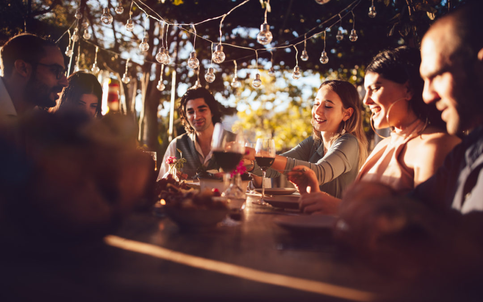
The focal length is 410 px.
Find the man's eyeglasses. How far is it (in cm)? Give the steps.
Location: (55, 69)
Opposite edges: (36, 62), (65, 74)
Size in the image = √((65 - 36)² + (74 - 62)²) = 31 px
Actual size ≈ 12.5 cm
Distance = focal length · actual size / size in the image = 410 · 12.5 / 31 = 165.3 cm
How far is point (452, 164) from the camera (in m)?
0.890
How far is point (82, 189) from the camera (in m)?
0.687
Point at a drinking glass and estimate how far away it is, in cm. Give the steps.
Location: (227, 150)
Opposite edges: (219, 122), (229, 196)
Size in the image = √((229 - 219)² + (196 - 122)²) = 75 px
Actual size ≈ 20.1 cm
Distance = focal length · actual size / size in the image = 410 · 20.1 / 75 = 109.9 cm
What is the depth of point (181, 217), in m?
0.806
